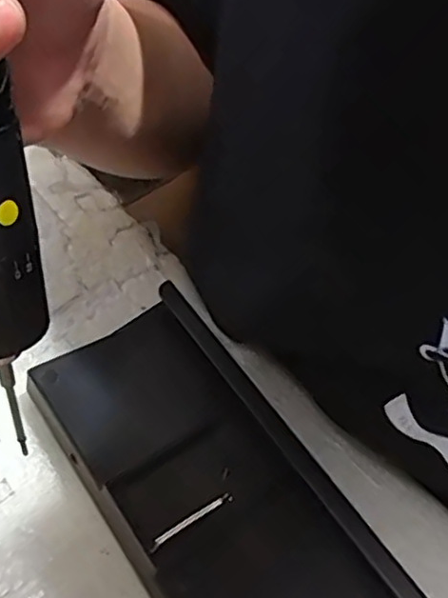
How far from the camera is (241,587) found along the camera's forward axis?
232mm

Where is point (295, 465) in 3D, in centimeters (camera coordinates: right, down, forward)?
(2.8, 6.7, 25.9)

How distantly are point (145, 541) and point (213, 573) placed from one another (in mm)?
28

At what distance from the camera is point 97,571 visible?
0.810 ft

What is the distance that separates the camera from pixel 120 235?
34.6 cm

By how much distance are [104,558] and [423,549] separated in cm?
13.0

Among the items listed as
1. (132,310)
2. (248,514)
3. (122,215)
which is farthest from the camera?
(122,215)

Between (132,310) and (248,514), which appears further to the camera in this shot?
(132,310)

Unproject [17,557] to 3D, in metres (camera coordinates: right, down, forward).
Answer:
(-0.083, 0.104, 0.247)

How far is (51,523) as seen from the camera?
0.256 m

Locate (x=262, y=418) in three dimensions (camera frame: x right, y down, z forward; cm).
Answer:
(1.6, 5.0, 26.9)

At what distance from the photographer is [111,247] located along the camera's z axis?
13.39 inches

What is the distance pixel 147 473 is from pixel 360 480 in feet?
0.307

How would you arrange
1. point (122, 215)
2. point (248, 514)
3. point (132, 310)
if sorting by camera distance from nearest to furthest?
1. point (248, 514)
2. point (132, 310)
3. point (122, 215)

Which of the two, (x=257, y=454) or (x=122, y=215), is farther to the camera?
(x=122, y=215)

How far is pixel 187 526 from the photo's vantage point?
240mm

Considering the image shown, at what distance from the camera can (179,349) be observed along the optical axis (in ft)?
0.934

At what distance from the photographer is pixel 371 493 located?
27.7cm

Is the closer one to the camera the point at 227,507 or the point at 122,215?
the point at 227,507

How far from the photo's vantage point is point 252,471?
0.842 feet

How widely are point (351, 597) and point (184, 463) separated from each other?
7.8 centimetres

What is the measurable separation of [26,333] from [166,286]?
126 millimetres
